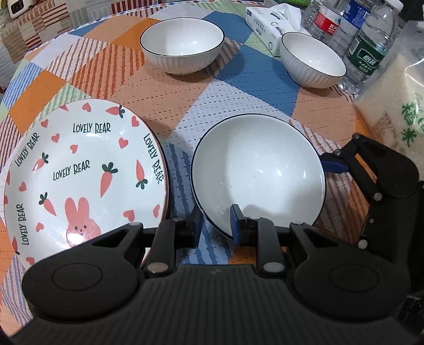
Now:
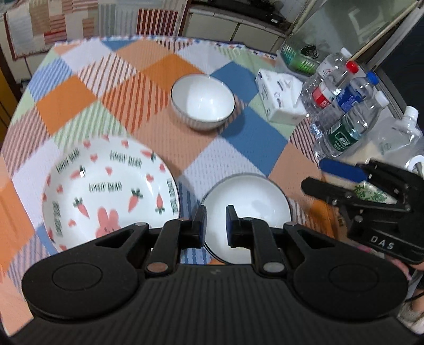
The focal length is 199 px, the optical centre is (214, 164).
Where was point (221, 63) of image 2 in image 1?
[202, 14]
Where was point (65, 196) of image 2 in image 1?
[29, 194]
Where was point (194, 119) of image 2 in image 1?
[172, 56]
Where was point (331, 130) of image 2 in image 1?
[350, 51]
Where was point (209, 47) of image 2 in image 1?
[185, 4]
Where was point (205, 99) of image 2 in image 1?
[188, 44]
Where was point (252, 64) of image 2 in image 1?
[238, 10]
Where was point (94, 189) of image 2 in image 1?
[59, 177]
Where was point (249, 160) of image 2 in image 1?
[262, 100]
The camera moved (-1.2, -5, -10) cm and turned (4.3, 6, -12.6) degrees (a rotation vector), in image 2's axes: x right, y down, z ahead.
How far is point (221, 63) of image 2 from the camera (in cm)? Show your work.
In image 1: (202, 14)
Lens distortion: too large to triangulate
Estimated depth ≈ 49.7 cm
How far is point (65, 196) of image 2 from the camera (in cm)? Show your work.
In image 1: (29, 194)
Lens distortion: too large to triangulate
Estimated depth ≈ 22.4 cm
